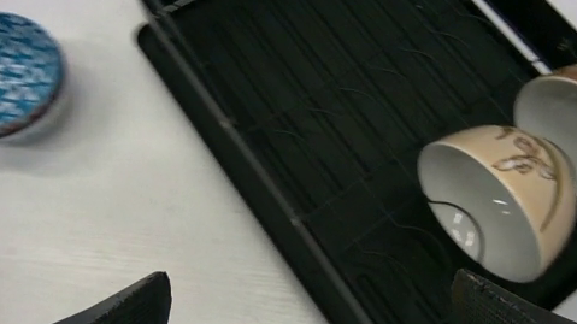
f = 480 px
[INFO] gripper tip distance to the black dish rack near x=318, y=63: 337 millimeters.
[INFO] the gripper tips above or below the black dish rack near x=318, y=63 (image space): Below.
